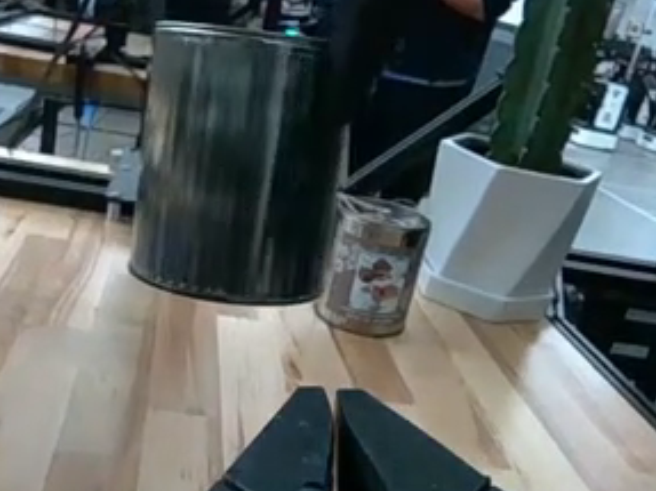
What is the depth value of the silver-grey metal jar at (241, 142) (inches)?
Approximately 9.5in
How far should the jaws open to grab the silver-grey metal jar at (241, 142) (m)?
Approximately 0.068m
